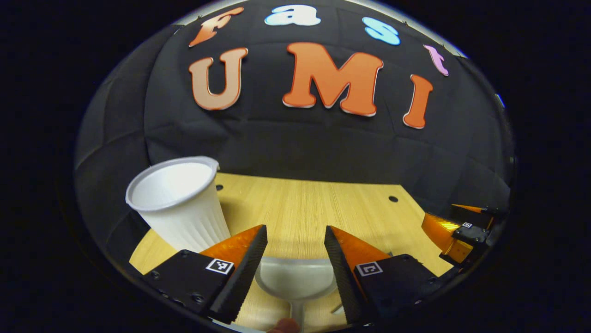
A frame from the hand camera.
[request] Distance, point (272, 106) to point (256, 146)?
[1] 36 centimeters
[2] 18 centimeters
[reply] [2] 18 centimeters
[request] Distance from camera to point (277, 77): does it exceed 20 centimeters?
[1] No
[2] Yes
[reply] [2] Yes
[request] Measure how far point (192, 86) and point (277, 77) are from each other.
[1] 8 centimeters
[2] 16 centimeters
[3] 32 centimeters
[reply] [3] 32 centimeters
[request] Along the viewing direction, how far away is point (272, 106)?
[1] 89 centimeters
[2] 42 centimeters
[reply] [2] 42 centimeters
[request] depth of point (231, 113)
[1] 21 centimeters
[2] 44 centimeters
[reply] [2] 44 centimeters
[request] How far is point (256, 146) from where the picture was taken?
[1] 147 centimeters
[2] 87 centimeters
[3] 31 centimeters
[4] 52 centimeters
[reply] [4] 52 centimeters
[request] depth of point (225, 261)
[1] 7 centimeters
[2] 3 centimeters
[reply] [1] 7 centimeters
